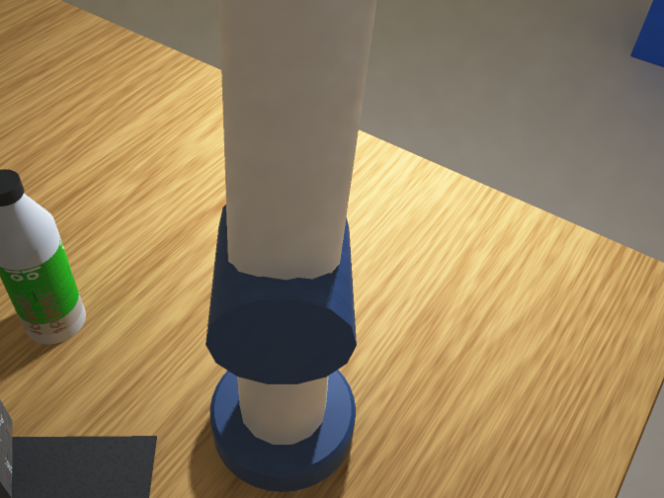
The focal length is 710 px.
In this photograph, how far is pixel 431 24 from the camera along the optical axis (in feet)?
8.361

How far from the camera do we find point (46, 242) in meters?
0.586

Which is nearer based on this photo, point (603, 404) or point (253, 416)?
point (253, 416)

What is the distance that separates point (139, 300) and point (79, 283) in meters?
0.069

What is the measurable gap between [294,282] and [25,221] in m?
0.277

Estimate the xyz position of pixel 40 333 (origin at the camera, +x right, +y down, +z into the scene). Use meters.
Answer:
(-0.274, 0.079, 0.654)

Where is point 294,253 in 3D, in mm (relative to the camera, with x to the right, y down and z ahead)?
(-21, 3, 403)

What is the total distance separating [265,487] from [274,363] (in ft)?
0.557

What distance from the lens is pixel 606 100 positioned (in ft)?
7.478

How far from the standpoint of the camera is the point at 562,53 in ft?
8.046

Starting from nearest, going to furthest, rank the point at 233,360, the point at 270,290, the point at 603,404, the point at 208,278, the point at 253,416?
the point at 270,290
the point at 233,360
the point at 253,416
the point at 603,404
the point at 208,278

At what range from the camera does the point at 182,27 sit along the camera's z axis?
2.466 m

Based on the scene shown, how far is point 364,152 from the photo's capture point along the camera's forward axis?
880 millimetres

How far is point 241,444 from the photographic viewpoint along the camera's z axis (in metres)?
0.572

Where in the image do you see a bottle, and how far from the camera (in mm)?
[31,260], 584 mm

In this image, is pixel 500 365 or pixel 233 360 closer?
pixel 233 360

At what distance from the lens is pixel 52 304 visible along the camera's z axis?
63.1cm

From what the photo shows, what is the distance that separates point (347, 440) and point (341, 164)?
29.3 centimetres
